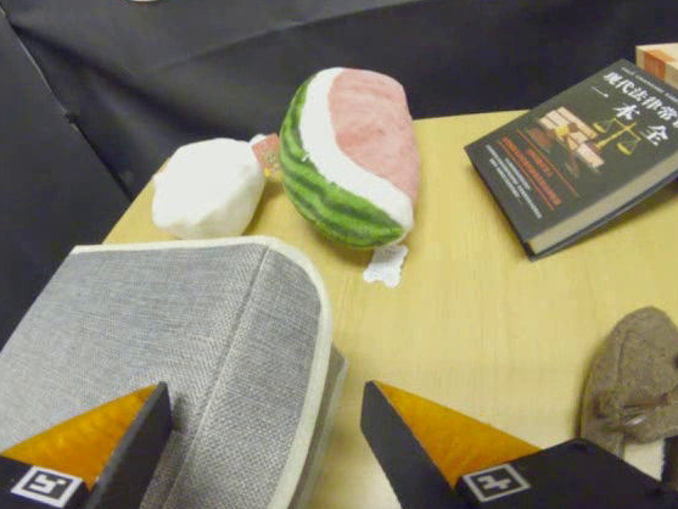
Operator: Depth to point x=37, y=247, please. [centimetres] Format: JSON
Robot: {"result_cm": 75.7}
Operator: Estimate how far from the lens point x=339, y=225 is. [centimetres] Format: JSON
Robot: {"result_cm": 35.1}
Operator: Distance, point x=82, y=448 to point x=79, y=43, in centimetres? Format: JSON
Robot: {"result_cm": 92.6}
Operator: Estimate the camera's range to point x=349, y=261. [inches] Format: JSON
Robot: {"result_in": 16.1}
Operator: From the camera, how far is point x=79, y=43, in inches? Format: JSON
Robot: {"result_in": 23.5}
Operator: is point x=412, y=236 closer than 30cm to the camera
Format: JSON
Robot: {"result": false}
